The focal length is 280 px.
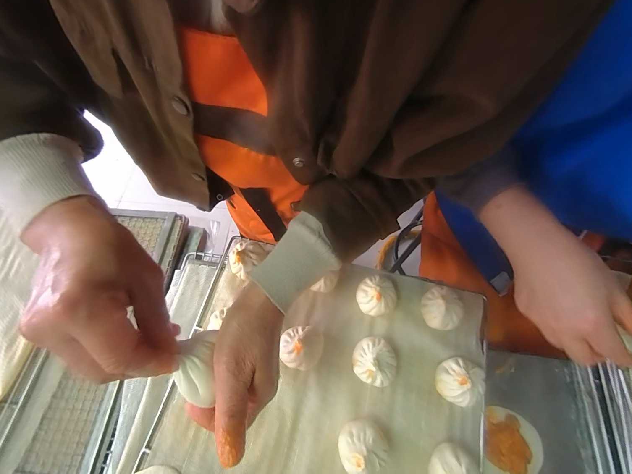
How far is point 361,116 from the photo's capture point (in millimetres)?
166

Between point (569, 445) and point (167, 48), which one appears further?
point (569, 445)

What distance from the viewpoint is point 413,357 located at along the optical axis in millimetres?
359

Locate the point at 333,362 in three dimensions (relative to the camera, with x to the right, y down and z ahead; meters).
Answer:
(0.023, 0.166, 0.367)

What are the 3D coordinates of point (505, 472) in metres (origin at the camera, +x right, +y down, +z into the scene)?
(0.238, 0.295, 0.351)

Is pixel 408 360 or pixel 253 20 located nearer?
pixel 253 20

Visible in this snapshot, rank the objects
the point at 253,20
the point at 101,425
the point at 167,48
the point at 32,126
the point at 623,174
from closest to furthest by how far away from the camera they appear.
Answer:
the point at 253,20 < the point at 167,48 < the point at 32,126 < the point at 623,174 < the point at 101,425

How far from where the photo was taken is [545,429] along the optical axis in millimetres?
404

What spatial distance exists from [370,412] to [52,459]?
1.337 feet

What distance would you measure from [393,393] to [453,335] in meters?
0.110

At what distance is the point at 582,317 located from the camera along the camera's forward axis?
0.832 ft

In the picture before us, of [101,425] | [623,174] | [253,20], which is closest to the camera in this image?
[253,20]

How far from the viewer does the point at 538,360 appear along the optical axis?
1.406 feet

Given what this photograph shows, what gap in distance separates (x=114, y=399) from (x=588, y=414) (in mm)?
647

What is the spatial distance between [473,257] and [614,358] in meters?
0.256

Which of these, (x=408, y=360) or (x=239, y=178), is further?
(x=408, y=360)

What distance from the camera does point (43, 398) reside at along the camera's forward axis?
1.259 ft

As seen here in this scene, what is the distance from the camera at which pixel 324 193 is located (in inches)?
9.86

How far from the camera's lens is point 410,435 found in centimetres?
33.1

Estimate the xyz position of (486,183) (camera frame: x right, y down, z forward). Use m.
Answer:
(0.182, -0.057, 0.299)

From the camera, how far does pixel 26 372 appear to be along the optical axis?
38.9 cm

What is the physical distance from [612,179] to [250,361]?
41.2 cm

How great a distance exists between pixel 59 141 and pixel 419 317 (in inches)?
16.91
